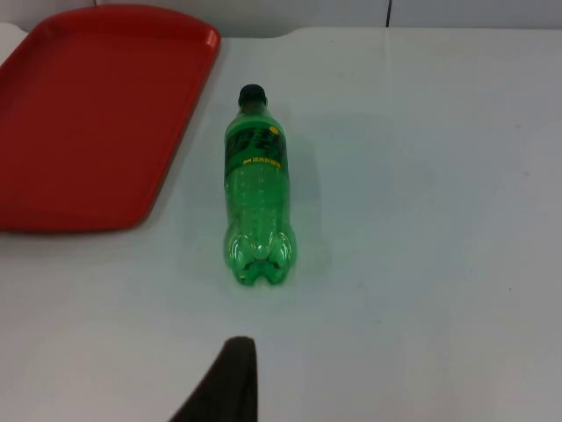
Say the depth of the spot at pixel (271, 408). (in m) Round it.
It's about 0.39 meters away.

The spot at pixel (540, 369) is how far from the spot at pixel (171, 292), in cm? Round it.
30 centimeters

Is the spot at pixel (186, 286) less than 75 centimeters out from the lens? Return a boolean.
True

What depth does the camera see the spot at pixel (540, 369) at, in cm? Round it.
It's 41 centimeters away.

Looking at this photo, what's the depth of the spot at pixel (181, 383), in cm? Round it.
I'd say 41 centimeters.

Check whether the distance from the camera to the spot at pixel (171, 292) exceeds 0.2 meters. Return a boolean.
True

